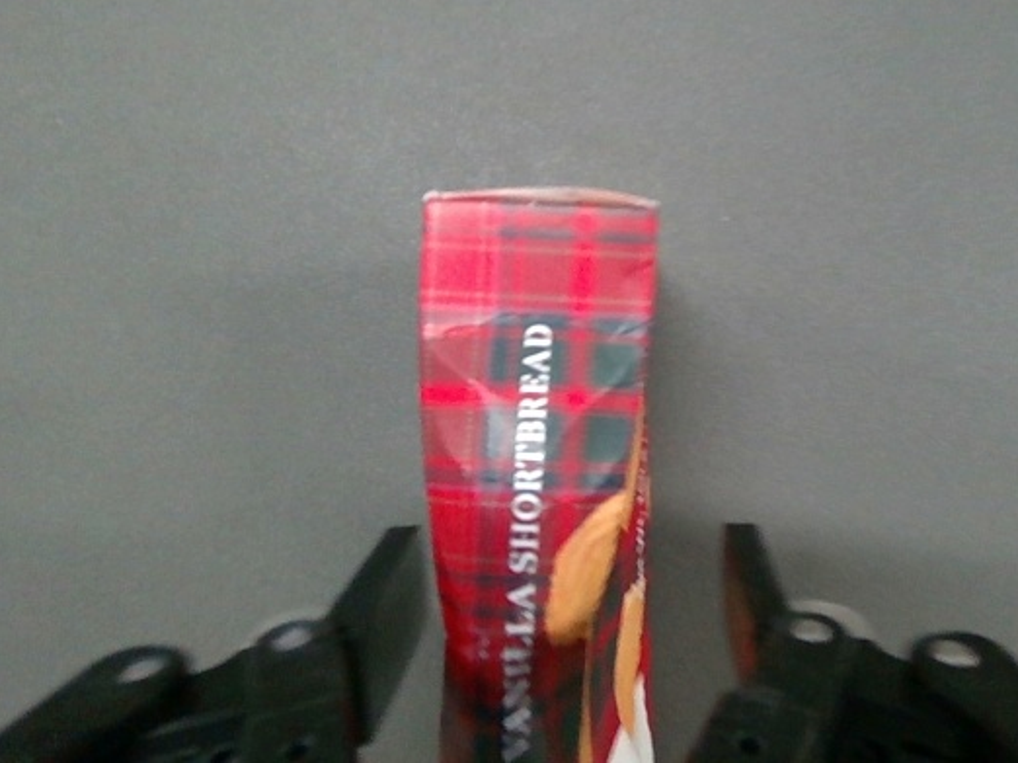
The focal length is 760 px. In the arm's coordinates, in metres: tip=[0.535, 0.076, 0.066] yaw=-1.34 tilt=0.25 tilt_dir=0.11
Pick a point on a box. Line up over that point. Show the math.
Box: at (539, 354)
Going straight down, the gripper lands at: (565, 547)
Gap right in the image ~ -0.002 m
Gap up in the image ~ 0.040 m
Image right, in the arm's axes = (cos(yaw), sin(yaw)) = (cos(-1.34), sin(-1.34)) = (0.229, -0.973)
Image up, in the arm's axes = (-sin(yaw), cos(yaw)) = (0.973, 0.229)
Move = gap right * image right + gap up * image up = -0.002 * (0.229, -0.973) + 0.040 * (0.973, 0.229) = (0.038, 0.011) m
Goal = tip + move = (0.535, 0.076) + (0.038, 0.011) = (0.573, 0.087) m
Distance to move = sqrt(0.038**2 + 0.011**2) = 0.040 m
Lined up already (within 0.02 m)? 0.040 >= 0.02, so no
